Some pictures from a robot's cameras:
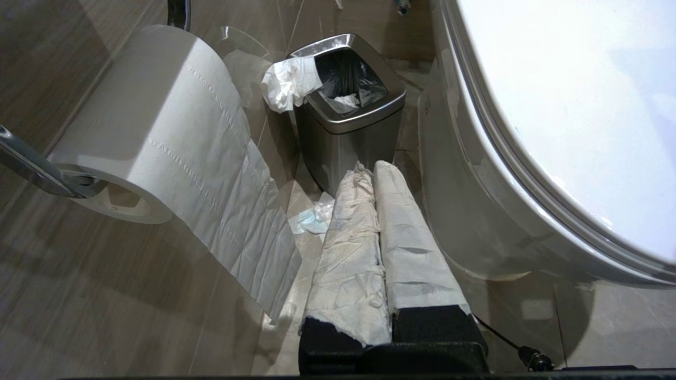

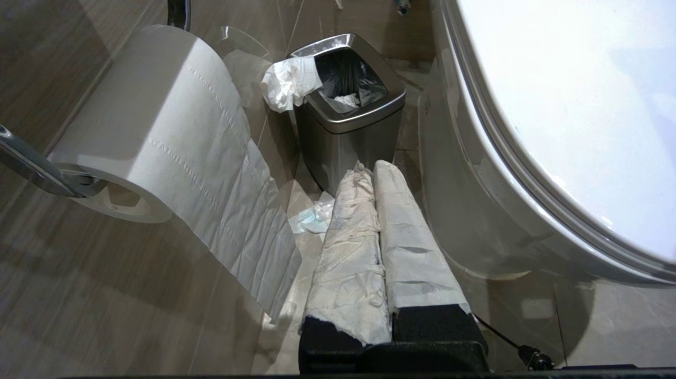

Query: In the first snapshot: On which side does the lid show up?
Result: right
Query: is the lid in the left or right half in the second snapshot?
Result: right
